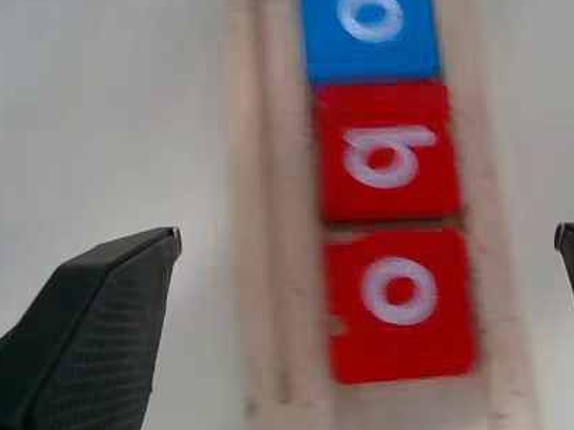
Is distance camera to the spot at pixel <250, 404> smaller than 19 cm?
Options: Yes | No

Yes

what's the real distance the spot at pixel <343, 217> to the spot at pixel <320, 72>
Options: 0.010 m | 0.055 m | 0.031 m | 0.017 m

0.031 m

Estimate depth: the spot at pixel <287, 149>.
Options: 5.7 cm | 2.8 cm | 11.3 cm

11.3 cm

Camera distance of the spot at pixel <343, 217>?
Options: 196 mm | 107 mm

107 mm

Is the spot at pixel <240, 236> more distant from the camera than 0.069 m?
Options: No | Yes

Yes

